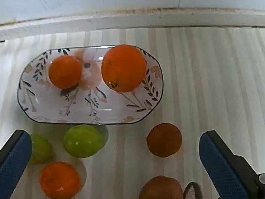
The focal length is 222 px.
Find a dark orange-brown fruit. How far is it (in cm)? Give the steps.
Position in the image: (164, 139)
Edge pixels: (147, 147), (180, 132)
Span in the image = √((180 - 147)² + (147 - 132)²) = 36 px
Real span ≈ 5.5 cm
Depth = focal length × real span / span in the image = 222 × 5.5 / 36 = 33.9 cm
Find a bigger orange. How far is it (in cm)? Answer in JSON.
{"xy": [123, 68], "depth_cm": 35.0}
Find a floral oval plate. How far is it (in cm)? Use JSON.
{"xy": [58, 110], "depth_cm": 39.7}
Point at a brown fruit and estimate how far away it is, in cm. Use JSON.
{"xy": [160, 196], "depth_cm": 26.8}
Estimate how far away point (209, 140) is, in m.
0.097
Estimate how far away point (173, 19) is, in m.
0.462
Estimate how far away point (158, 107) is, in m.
0.390
